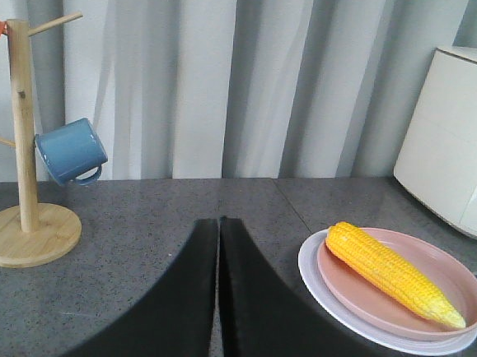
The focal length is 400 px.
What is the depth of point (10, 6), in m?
0.55
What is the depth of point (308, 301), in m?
0.52
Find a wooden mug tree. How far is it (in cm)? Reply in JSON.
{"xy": [25, 210], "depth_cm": 53.7}
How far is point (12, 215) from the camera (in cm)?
57.7
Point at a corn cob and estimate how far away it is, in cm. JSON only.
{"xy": [390, 273], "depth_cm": 50.1}
